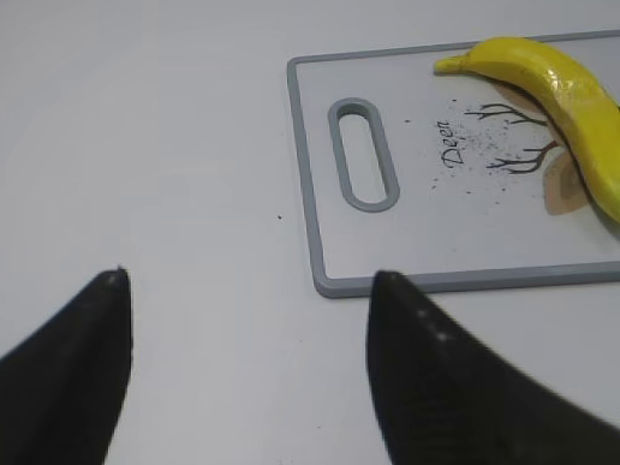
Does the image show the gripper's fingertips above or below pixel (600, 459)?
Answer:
above
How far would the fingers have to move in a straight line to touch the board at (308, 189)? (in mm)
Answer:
307
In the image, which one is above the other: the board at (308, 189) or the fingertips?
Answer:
the board at (308, 189)
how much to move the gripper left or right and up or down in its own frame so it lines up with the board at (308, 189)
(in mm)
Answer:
46 to the right and 96 down
